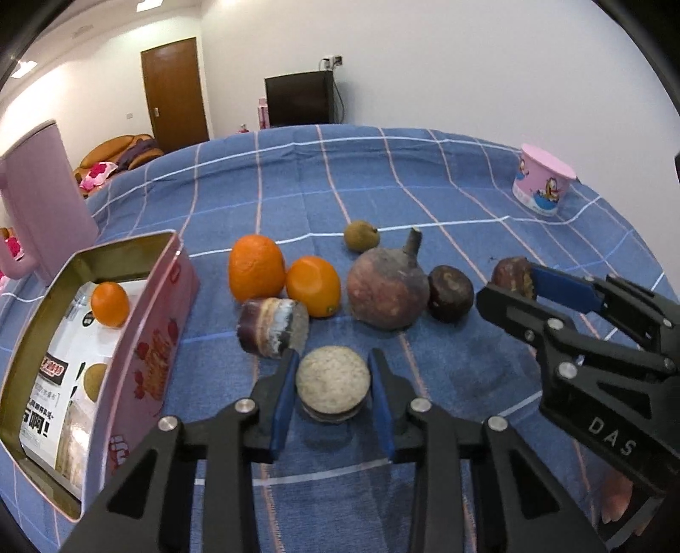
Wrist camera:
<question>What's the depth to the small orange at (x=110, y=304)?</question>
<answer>14.4 centimetres</answer>
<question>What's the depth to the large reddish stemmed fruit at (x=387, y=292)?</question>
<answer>13.3 centimetres</answer>
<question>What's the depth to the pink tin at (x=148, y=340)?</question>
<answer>11.8 centimetres</answer>
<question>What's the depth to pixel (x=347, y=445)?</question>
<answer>10.9 centimetres</answer>
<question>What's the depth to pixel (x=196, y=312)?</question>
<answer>17.0 centimetres</answer>
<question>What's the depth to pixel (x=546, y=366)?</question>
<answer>6.7 centimetres</answer>
